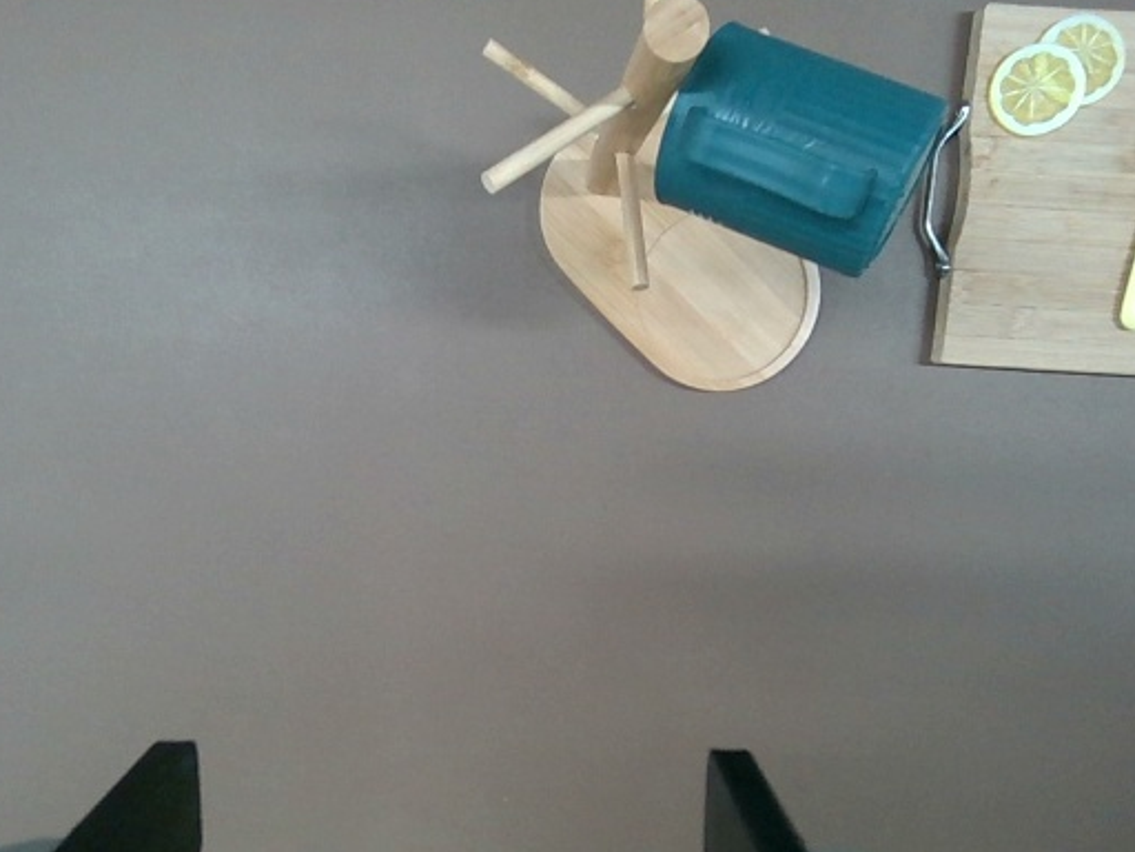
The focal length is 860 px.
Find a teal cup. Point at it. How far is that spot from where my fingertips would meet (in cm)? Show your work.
Where the fingertips would meet: at (454, 798), depth ~ 16.4 cm
Teal cup: at (794, 147), depth ~ 32.7 cm
Forward = object depth - fingertip depth = 32.7 - 16.4 = 16.3 cm
Right of the fingertips ~ 12.0 cm
Down from the fingertips ~ -18.7 cm
Straight-line distance = sqrt(forward**2 + right**2 + down**2) = sqrt(16.3**2 + 12.0**2 + (-18.7)**2) = 27.6 cm
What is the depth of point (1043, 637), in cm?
64.4
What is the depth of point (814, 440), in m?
0.62
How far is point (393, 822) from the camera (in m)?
0.67
